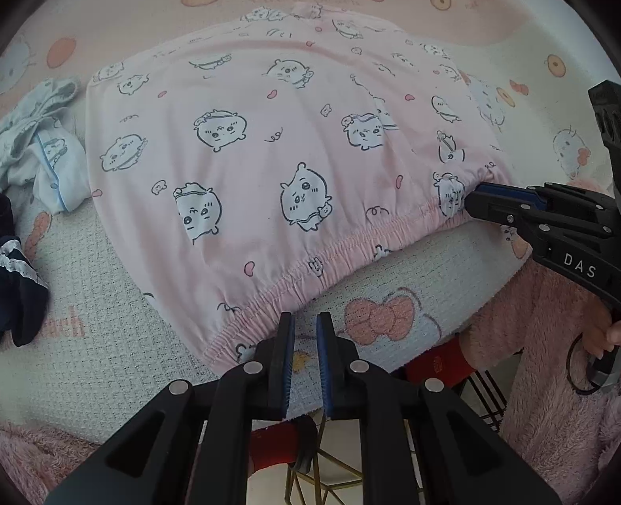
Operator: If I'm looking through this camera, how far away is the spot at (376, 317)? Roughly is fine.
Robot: 14 cm.
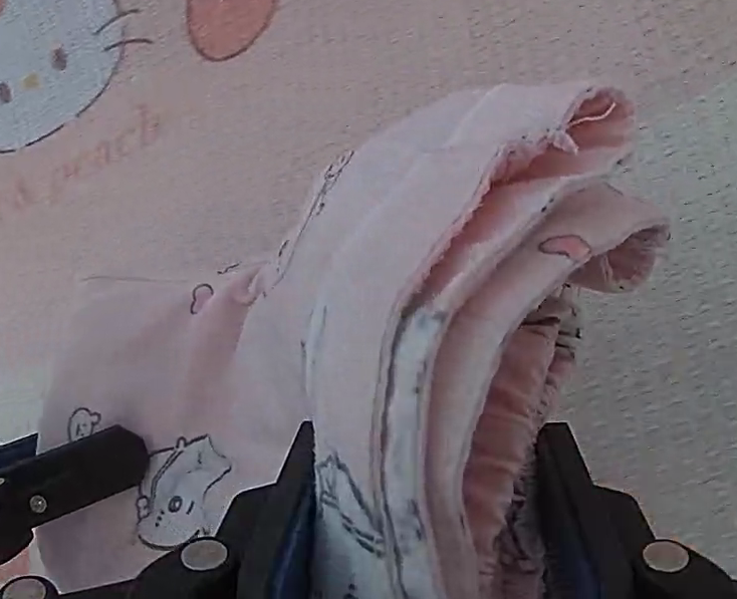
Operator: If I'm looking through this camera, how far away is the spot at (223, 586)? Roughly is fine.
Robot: 8 cm.
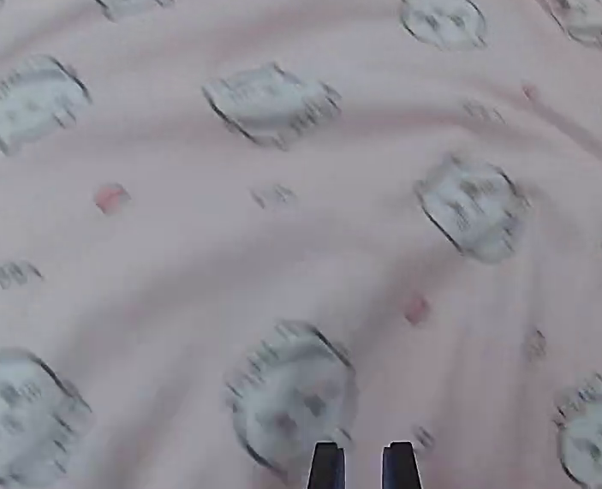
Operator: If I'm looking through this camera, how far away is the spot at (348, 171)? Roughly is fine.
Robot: 16 cm.
